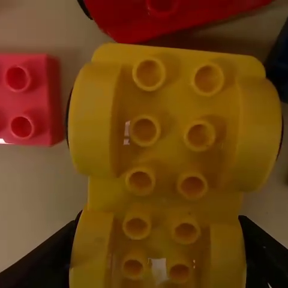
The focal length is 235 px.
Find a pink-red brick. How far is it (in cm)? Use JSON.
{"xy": [10, 99], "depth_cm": 8.1}
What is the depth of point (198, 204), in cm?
7.4
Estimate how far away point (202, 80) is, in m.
0.063
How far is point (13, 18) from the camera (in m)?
0.085
